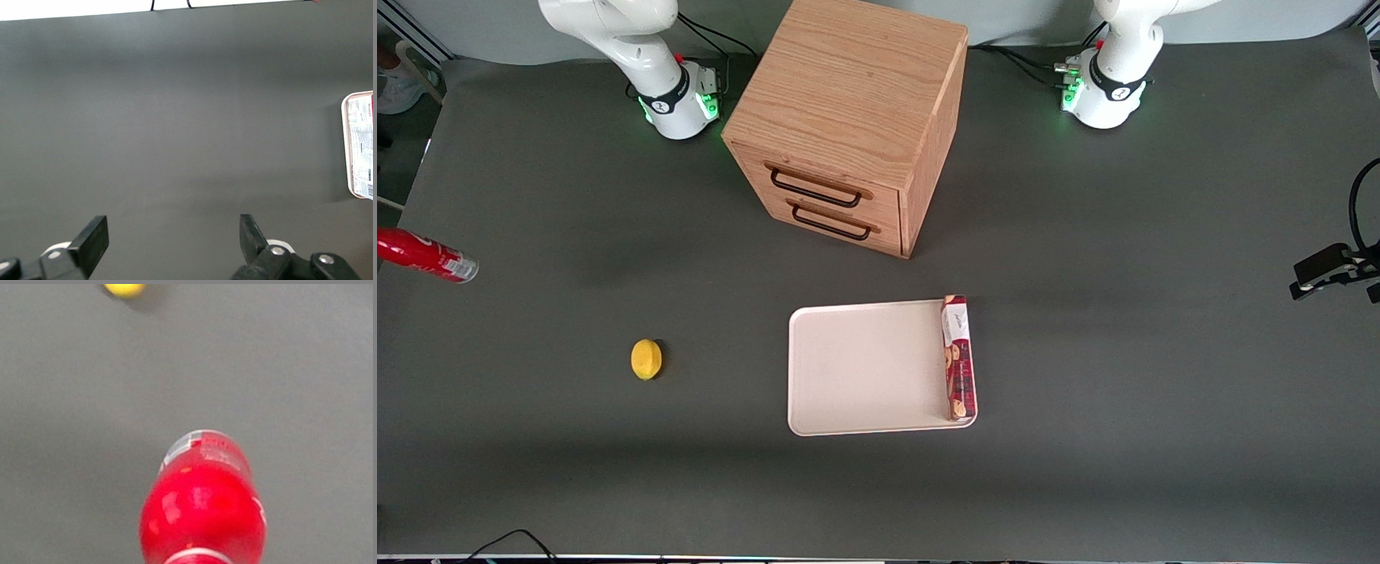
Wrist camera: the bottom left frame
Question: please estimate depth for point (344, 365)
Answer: 57.6 cm

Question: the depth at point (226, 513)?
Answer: 17.3 cm

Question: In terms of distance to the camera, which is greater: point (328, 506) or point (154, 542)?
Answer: point (328, 506)

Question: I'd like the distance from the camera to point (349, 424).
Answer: 58.3 cm

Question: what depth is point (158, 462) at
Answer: 61.6 cm

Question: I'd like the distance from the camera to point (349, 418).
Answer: 58.2 cm

